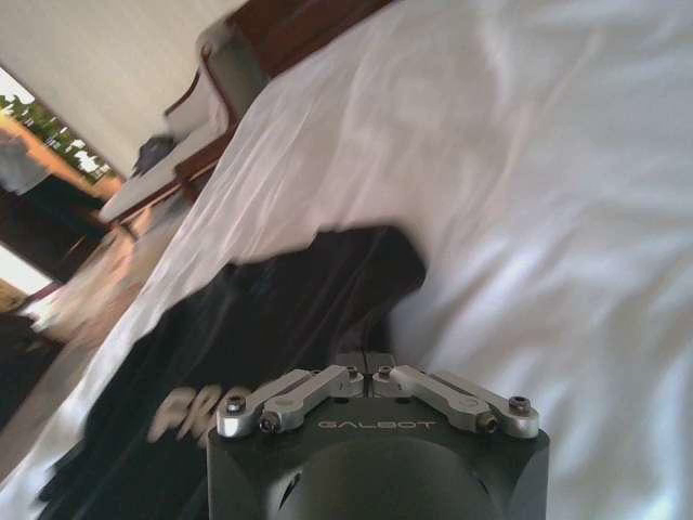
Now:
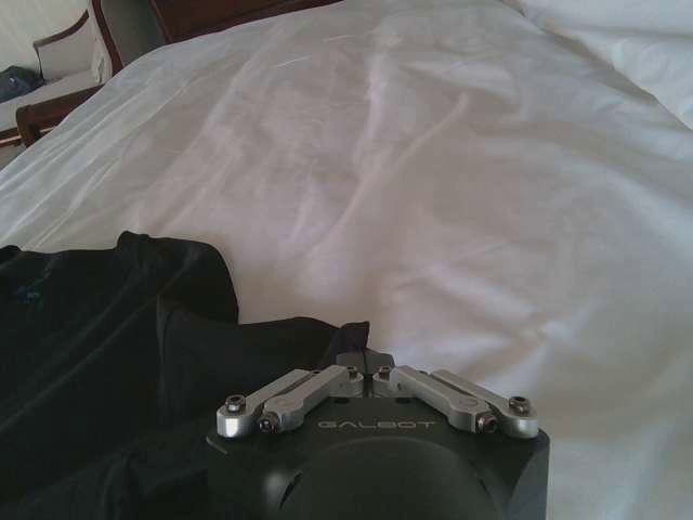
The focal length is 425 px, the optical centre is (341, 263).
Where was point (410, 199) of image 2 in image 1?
[567, 139]
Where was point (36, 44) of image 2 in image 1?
[167, 112]
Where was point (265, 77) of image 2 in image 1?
[383, 75]
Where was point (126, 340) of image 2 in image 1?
[351, 304]
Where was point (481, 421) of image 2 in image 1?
moved
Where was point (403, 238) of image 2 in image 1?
[570, 174]
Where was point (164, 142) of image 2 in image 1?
[314, 155]
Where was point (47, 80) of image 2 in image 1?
[177, 141]
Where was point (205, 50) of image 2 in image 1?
[315, 70]
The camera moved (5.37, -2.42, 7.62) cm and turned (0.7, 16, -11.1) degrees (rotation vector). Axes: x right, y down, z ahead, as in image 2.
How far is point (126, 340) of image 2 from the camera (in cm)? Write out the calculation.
Same point in image 1: (351, 304)
Lens distortion: small
With the camera's turn undone = (351, 304) rotated by (-0.7, -16, 11.1) degrees = (221, 300)
Disparity in x = 221 - 126 = 95 px
Pixels from centre = 221 - 341 = -120 px
Depth = (focal length × move right - pixels from centre × move ahead) / disparity = (425 × 5.37 - (-120) × 7.62) / 95 = (2282.25 - (-914.4)) / 95 = 3196.65 / 95 = 33.6 cm
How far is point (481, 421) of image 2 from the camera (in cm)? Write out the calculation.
Same point in image 1: it moved, so can't triangulate
Depth by eye ≈ 12.0 cm
